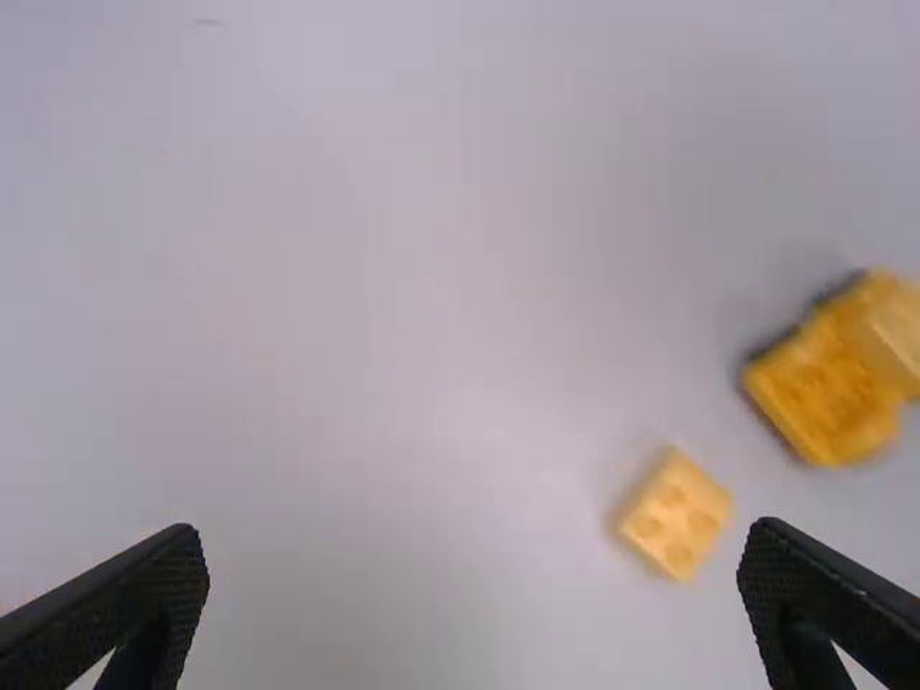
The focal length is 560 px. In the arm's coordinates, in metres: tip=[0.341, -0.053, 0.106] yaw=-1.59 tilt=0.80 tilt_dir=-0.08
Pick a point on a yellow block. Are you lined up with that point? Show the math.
Yellow block: at (679, 516)
Spot straight below the gripper: (454, 553)
Offset right in the image ~ 0.089 m
Offset up in the image ~ 0.013 m
Image right, in the arm's axes = (cos(yaw), sin(yaw)) = (cos(-1.59), sin(-1.59)) = (-0.019, -1.000)
Image up, in the arm's axes = (-sin(yaw), cos(yaw)) = (1.000, -0.019)
Move = offset right * image right + offset up * image up = 0.089 * (-0.019, -1.000) + 0.013 * (1.000, -0.019) = (0.011, -0.089) m
New position = tip + move = (0.341, -0.053) + (0.011, -0.089) = (0.352, -0.142) m
Distance to move = sqrt(0.011**2 + (-0.089)**2) = 0.090 m
Lined up (within 0.02 m)? 0.090 >= 0.02, so no
